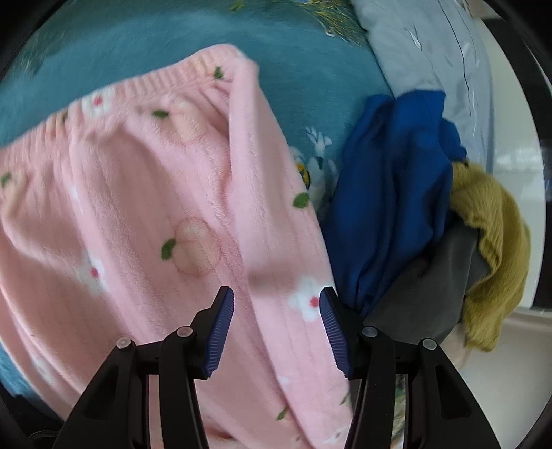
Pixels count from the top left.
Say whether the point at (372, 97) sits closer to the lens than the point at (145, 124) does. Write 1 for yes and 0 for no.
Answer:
0
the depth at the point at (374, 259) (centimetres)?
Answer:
18.0 centimeters
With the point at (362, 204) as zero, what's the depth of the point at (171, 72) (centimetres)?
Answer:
-7.1 centimeters
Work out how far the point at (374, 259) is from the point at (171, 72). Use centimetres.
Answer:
24.9 centimeters
